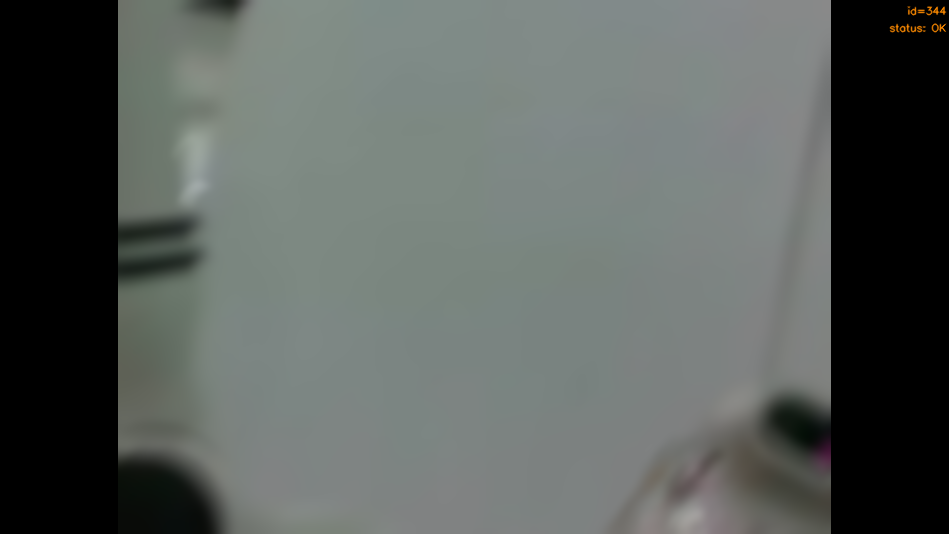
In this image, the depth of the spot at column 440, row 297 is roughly 736 mm.
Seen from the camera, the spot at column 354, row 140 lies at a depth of 749 mm.
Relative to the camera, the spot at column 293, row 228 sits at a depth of 740 mm.
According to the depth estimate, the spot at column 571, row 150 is 748 mm from the camera.
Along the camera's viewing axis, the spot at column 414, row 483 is 721 mm out.
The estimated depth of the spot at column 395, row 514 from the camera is 718 mm.
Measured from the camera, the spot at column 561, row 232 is 742 mm away.
